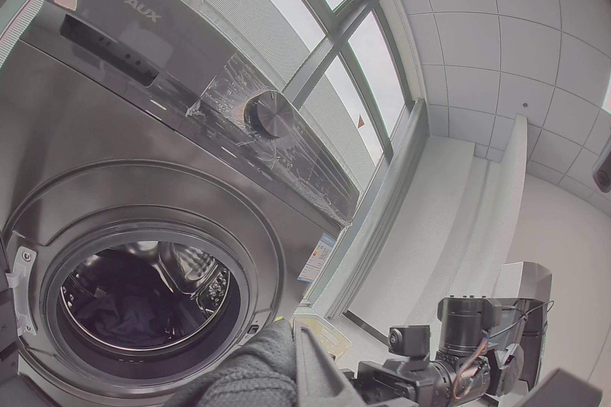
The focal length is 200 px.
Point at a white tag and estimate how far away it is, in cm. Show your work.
Position in the image: (319, 256)
Edge pixels: (305, 281), (331, 236)
Span in pixels = √((331 - 305)² + (281 - 236)²) = 52 px
Physical span ≈ 11.0 cm
Depth = focal length · physical span / span in pixels = 200 · 11.0 / 52 = 42.3 cm
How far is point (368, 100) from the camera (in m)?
1.442
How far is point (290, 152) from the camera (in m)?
0.264
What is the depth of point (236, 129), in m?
0.203
